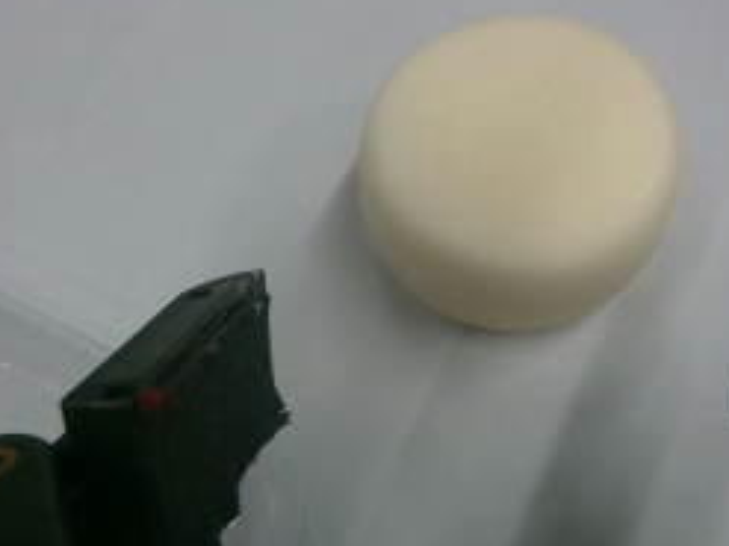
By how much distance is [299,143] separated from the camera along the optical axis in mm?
176

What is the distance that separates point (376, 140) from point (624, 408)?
0.078 m

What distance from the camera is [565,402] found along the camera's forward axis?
136 millimetres

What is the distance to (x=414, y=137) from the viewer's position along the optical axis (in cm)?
12.5

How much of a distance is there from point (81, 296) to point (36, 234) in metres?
0.023

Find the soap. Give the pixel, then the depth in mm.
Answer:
[520,166], 119 mm

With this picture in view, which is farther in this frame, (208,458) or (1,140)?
(1,140)

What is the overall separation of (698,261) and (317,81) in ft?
0.368

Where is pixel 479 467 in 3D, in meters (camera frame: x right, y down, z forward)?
(0.025, 0.042, 0.134)

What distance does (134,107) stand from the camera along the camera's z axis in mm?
189

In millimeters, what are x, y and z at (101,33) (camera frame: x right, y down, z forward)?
(-77, -71, 203)

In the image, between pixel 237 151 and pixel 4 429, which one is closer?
pixel 4 429

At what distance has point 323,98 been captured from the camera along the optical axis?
180mm

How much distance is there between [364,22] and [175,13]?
0.189ft

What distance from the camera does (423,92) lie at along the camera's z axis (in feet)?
0.425

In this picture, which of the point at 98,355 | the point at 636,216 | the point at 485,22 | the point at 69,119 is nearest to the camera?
the point at 636,216

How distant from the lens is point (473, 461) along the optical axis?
0.135 metres

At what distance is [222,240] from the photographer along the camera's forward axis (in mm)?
167
